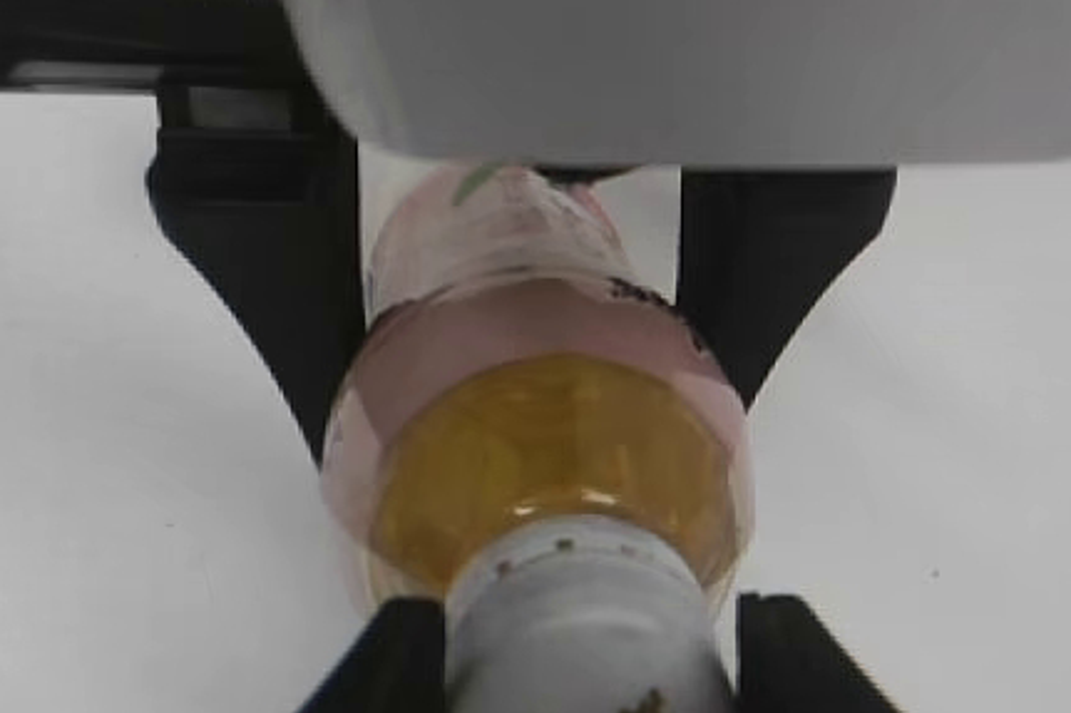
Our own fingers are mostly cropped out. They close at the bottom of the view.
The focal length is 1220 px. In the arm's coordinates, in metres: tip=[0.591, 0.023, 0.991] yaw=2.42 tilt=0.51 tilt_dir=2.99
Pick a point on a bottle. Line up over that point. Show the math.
Bottle: at (540, 448)
Going straight down, the gripper lands at: (595, 695)
Offset right in the picture ≈ 0.001 m
Offset up in the picture ≈ 0.023 m
Picture right, in the arm's axes = (cos(yaw), sin(yaw)) = (cos(2.42), sin(2.42)) = (-0.751, 0.661)
Picture up, in the arm's axes = (-sin(yaw), cos(yaw)) = (-0.661, -0.751)
Move = offset right × picture right + offset up × picture up = 0.001 × (-0.751, 0.661) + 0.023 × (-0.661, -0.751) = (-0.016, -0.017) m
New position = tip + move = (0.591, 0.023) + (-0.016, -0.017) = (0.575, 0.006) m
Length of the move = √((-0.016)² + (-0.017)²) = 0.023 m
Lined up to begin with (within 0.02 m)? 0.023 ≥ 0.02, so no
